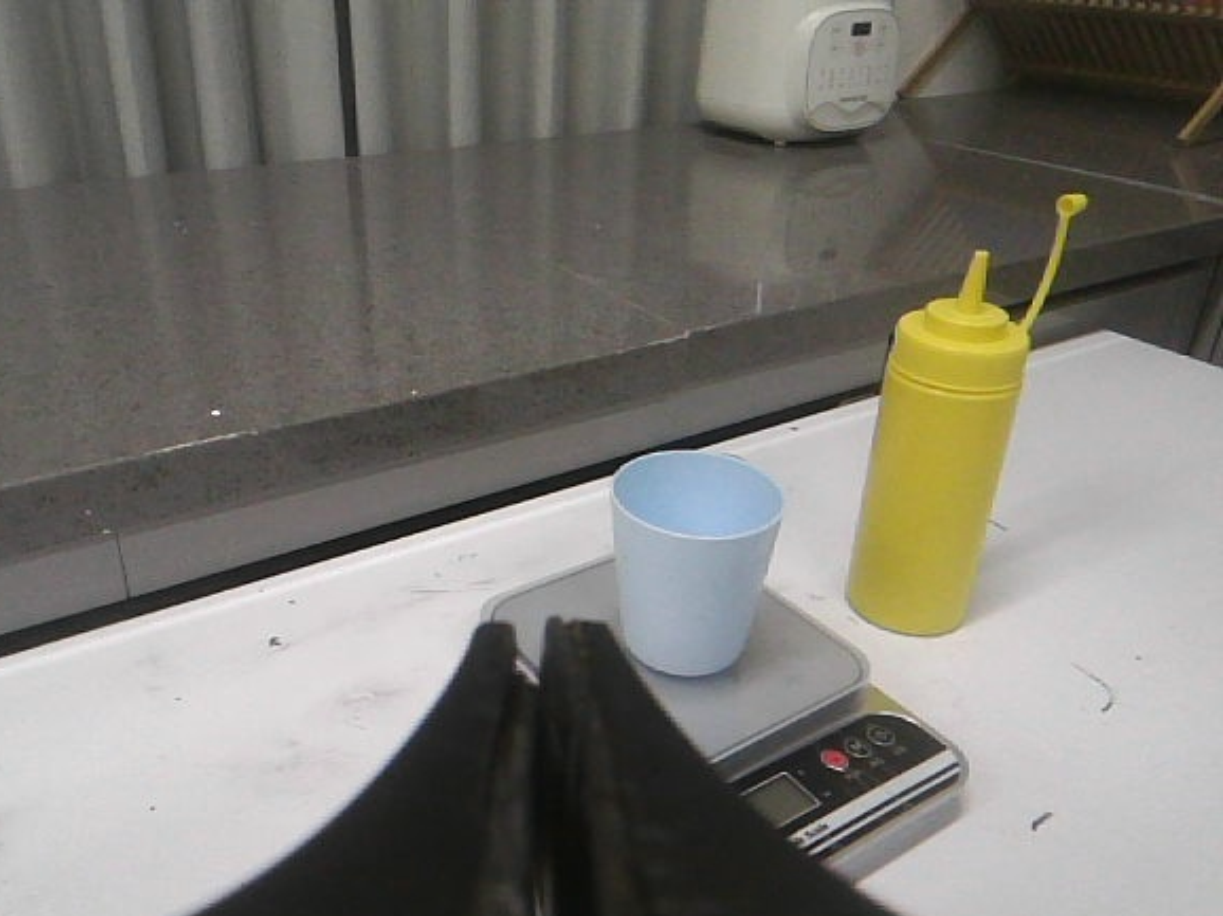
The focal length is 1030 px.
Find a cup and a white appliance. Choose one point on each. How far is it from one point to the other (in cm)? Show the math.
Cup: at (695, 513), depth ≈ 48.5 cm
White appliance: at (792, 68), depth ≈ 119.5 cm
Difference across the image ≈ 51.8 cm
Depth difference = 119.5 - 48.5 = 71.0 cm
Distance = √(difference across the image² + depth difference²) = √(51.8² + 71.0²) = 87.9 cm
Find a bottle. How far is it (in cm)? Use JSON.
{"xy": [957, 358], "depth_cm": 49.2}
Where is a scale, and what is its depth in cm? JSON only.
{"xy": [834, 762], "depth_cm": 45.0}
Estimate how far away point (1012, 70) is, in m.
1.70
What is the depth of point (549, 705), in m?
0.11
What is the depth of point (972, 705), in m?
0.52
